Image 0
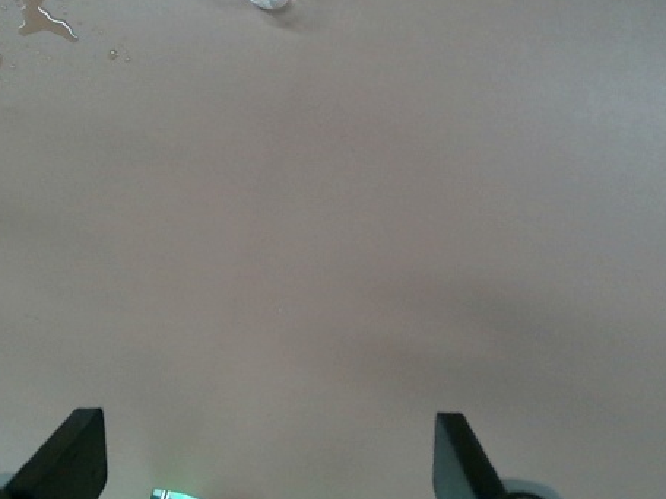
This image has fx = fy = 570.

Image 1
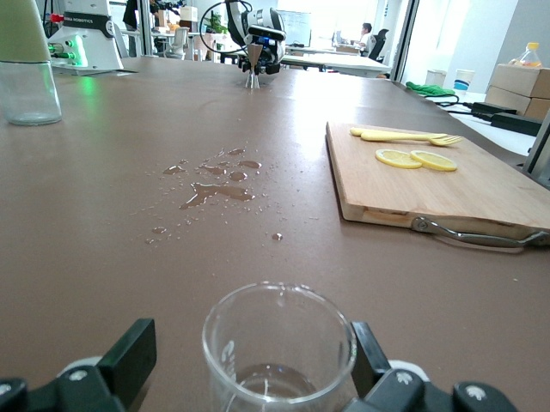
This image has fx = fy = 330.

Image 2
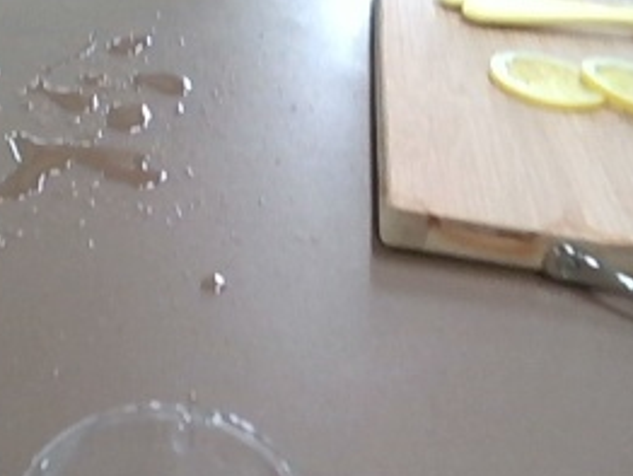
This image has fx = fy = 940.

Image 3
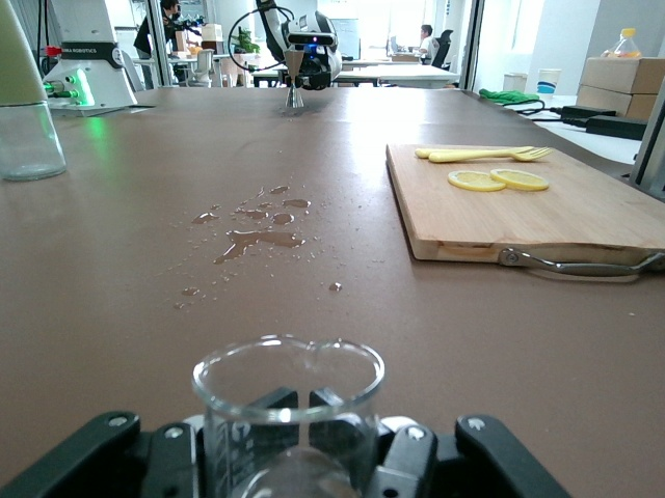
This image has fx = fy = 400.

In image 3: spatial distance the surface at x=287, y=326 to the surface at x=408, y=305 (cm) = 7.5
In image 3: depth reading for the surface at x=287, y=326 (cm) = 22.6
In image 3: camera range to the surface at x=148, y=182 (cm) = 46.8
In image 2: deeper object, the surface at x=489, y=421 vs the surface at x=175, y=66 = surface at x=175, y=66
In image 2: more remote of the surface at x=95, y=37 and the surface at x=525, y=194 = surface at x=95, y=37
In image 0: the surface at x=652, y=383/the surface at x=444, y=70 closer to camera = surface at x=444, y=70
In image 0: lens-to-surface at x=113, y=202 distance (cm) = 59.6
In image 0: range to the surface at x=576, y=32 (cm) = 54.9
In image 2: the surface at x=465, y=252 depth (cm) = 34.2
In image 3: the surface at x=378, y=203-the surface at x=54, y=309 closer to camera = surface at x=54, y=309
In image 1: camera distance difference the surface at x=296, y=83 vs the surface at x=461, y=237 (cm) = 84.7
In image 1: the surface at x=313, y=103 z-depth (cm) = 82.0
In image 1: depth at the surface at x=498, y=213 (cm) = 30.3
